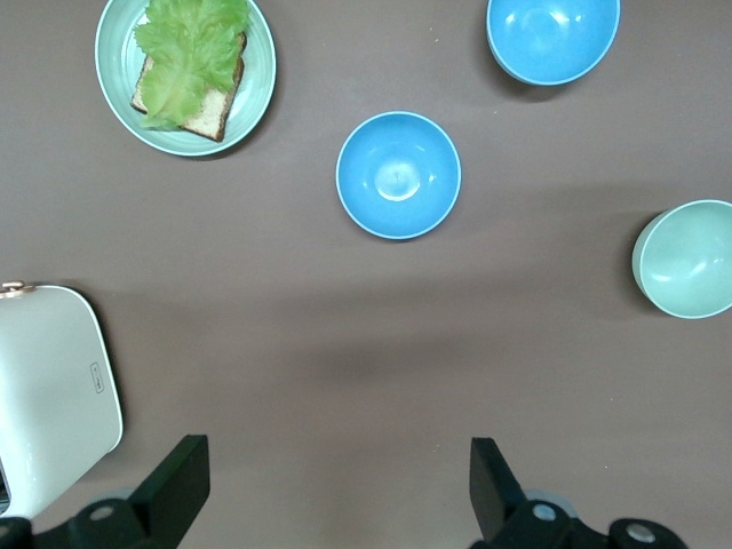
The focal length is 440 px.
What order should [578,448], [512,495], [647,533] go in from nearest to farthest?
[647,533], [512,495], [578,448]

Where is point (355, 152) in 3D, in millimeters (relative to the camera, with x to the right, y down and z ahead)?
(-16, -139, 487)

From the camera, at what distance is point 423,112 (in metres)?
0.51

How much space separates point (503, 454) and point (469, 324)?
7.35 inches

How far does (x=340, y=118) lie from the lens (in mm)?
511

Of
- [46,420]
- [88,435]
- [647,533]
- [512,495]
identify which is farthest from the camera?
[88,435]

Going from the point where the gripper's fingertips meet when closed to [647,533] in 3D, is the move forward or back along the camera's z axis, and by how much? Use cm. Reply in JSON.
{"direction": "back", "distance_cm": 7.0}

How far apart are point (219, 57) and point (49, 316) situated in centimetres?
33.8

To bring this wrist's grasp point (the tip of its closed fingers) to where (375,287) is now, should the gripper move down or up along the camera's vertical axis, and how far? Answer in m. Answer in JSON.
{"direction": "up", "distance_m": 0.052}

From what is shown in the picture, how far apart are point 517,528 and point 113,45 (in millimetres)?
590

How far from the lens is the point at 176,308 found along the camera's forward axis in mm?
555

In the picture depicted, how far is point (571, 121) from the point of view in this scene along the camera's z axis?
0.51m

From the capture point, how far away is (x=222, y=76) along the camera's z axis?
475 millimetres

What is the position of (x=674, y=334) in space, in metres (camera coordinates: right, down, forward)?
(0.383, 0.069, 0.553)

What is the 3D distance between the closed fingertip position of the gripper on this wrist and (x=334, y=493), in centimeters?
49.3

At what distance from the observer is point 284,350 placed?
563 millimetres

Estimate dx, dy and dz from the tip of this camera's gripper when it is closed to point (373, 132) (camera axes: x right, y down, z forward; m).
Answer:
(0.014, -0.221, 0.314)

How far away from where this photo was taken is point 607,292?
1.784ft

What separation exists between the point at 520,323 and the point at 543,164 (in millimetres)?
193

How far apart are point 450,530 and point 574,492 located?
176 millimetres

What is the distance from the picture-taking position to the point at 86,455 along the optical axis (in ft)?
1.62

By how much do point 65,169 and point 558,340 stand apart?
637 millimetres

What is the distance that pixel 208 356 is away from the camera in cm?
56.6

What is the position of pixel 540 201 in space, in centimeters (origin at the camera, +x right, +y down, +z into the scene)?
(20.3, -9.2, 52.5)

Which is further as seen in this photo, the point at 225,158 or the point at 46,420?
the point at 225,158

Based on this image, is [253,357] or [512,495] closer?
[512,495]

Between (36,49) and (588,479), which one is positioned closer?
(36,49)
